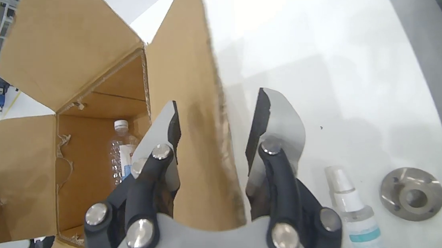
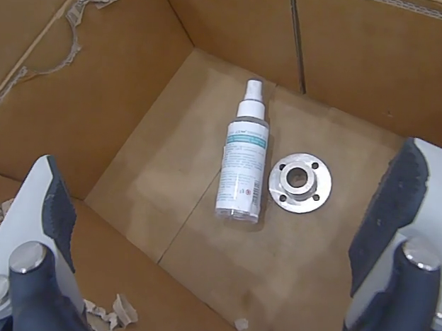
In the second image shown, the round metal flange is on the right.
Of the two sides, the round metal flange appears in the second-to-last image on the right.
